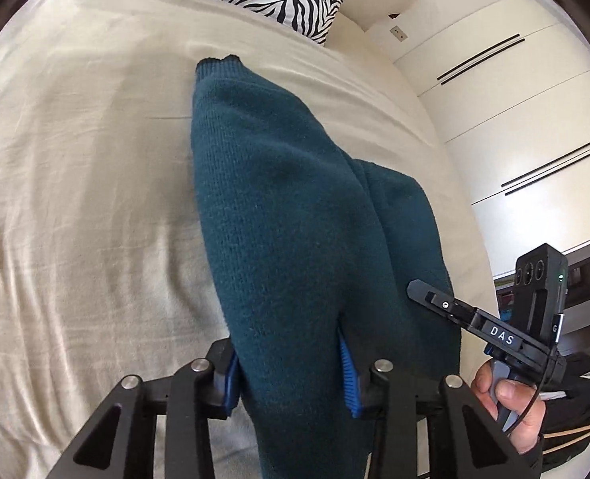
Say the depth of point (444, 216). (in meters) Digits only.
0.389
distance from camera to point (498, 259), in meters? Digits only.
0.991
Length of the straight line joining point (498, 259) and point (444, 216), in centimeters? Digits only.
105.0
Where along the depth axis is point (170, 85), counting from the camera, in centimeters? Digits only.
14.4
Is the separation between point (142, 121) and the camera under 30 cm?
Yep.
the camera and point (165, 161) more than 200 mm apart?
Nope.
